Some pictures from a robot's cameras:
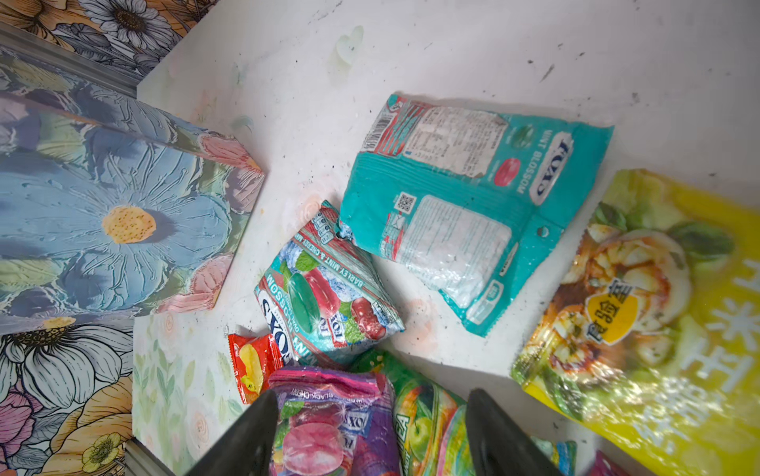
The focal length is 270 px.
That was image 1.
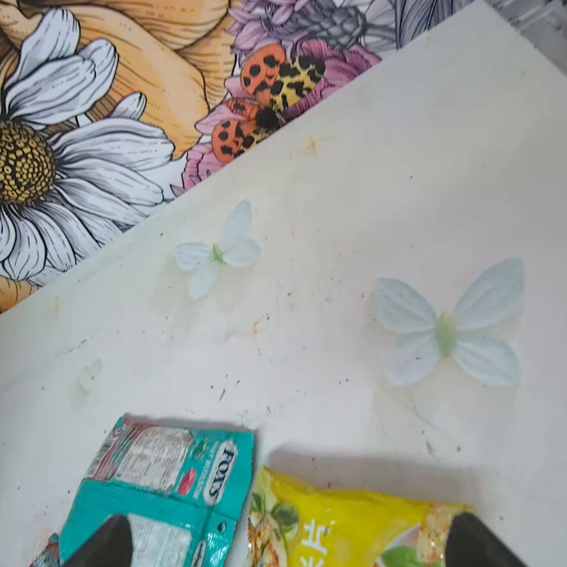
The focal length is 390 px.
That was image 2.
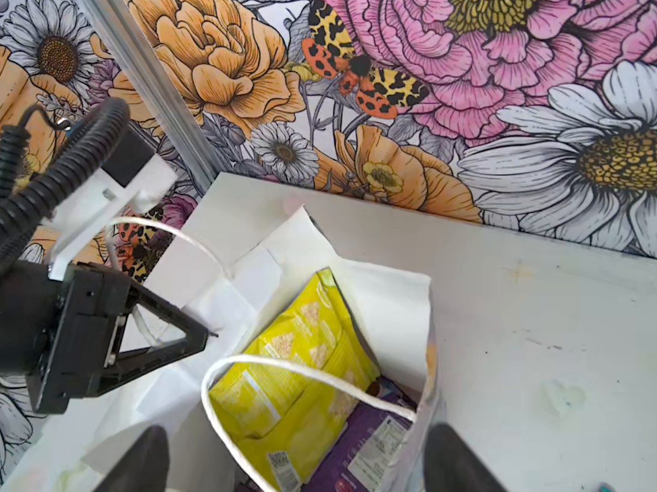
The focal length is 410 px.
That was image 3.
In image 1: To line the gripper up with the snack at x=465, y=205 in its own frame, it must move 4 cm up.
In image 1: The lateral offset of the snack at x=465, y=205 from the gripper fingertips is 5 cm to the right.
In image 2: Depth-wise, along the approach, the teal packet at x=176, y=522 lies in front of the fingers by 12 cm.
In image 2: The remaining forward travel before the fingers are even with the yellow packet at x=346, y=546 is 8 cm.
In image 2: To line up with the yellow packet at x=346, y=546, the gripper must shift right.
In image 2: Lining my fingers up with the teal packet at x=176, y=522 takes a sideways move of 8 cm to the left.
